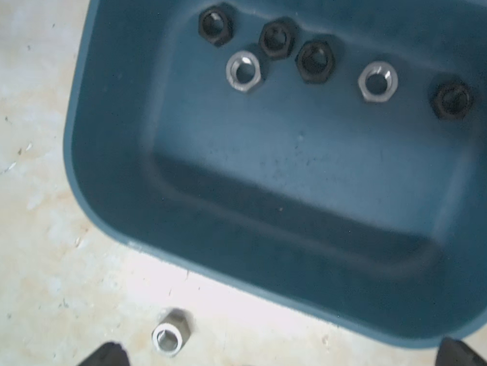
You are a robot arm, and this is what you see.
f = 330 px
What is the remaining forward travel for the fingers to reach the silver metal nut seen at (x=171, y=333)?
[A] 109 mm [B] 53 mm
A
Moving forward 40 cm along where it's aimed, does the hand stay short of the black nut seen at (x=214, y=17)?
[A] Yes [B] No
B
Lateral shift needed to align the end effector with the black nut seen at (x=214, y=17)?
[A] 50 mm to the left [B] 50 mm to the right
A
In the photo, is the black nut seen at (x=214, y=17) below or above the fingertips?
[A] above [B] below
A
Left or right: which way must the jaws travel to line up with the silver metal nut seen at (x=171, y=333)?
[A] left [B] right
A
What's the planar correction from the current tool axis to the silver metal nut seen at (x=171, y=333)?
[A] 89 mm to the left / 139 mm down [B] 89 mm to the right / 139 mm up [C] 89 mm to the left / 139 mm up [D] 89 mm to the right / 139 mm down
A
